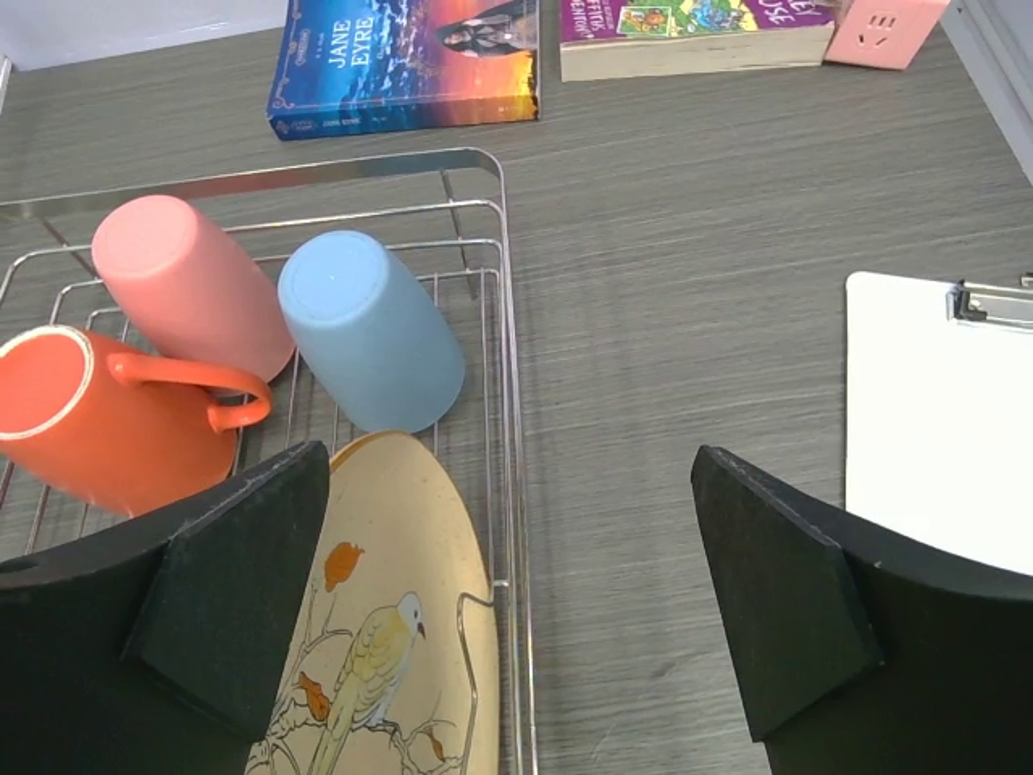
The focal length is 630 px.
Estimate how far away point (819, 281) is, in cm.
39.9
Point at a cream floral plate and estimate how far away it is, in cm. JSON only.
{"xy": [378, 698], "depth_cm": 23.4}
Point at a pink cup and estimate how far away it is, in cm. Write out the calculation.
Location: (181, 278)
Opposite edges: (116, 210), (273, 377)
Size in the image = √((273 - 116)² + (377 - 210)²) = 229 px
Physical size ≈ 11.7 cm
Depth = focal length · physical size / size in the image = 630 · 11.7 / 229 = 32.2 cm
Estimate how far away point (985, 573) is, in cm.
7.5
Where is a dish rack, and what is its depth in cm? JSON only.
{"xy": [417, 226], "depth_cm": 45.2}
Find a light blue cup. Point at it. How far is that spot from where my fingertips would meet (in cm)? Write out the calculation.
Where the fingertips would meet: at (507, 463), depth ≈ 14.9 cm
Light blue cup: at (378, 346), depth ≈ 29.8 cm
Forward = object depth - fingertip depth = 29.8 - 14.9 = 14.9 cm
Right of the fingertips ≈ -6.3 cm
Down from the fingertips ≈ -3.7 cm
Distance = √(forward² + right² + down²) = √(14.9² + (-6.3)² + (-3.7)²) = 16.6 cm
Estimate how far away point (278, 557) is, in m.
0.120
